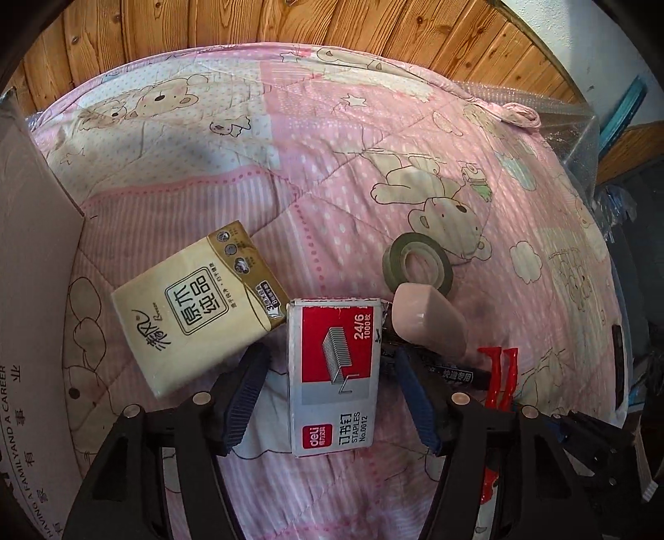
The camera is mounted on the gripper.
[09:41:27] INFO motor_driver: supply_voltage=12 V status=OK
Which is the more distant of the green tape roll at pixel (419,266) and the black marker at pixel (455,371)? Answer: The green tape roll is more distant.
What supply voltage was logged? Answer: The logged supply voltage was 12 V.
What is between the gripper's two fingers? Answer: It is a red and white box of deli staples.
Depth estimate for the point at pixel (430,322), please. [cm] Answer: Estimated at 10.1 cm.
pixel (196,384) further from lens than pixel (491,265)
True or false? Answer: false
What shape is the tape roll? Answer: A round ring.
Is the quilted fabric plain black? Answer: No, it's pink with cartoon animals.
